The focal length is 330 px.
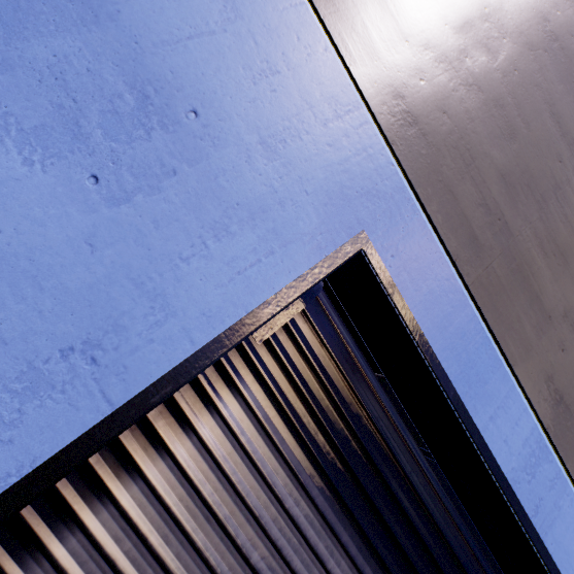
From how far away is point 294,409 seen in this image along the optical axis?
1.80 m

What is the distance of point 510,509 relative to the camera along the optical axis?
197 cm

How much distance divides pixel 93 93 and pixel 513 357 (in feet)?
8.47

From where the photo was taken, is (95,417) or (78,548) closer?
(95,417)

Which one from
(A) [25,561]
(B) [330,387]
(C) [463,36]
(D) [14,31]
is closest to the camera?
(D) [14,31]

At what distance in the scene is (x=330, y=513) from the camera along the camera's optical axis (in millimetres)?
1844

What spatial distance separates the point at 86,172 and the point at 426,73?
201cm

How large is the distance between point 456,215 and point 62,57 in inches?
81.5

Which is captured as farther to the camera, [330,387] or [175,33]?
[330,387]

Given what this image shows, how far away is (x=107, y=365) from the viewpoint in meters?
1.14

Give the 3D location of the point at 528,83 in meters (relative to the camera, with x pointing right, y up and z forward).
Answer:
(1.79, 1.52, 2.49)

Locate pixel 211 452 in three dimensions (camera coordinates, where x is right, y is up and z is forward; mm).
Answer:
(-364, -791, 1596)

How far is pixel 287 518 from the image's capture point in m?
1.73

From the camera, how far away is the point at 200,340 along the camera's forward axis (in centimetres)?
129

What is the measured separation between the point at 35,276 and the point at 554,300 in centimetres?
297

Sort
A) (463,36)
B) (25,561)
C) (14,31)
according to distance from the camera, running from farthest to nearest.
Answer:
(463,36) > (25,561) > (14,31)

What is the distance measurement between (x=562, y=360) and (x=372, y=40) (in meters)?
2.37

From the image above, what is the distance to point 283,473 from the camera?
175 cm

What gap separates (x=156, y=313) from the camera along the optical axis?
1.22m

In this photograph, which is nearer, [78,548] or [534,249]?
[78,548]

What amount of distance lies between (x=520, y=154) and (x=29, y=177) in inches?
114

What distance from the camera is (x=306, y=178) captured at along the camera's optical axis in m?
1.57

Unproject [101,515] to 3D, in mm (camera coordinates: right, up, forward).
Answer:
(-778, -952, 1380)
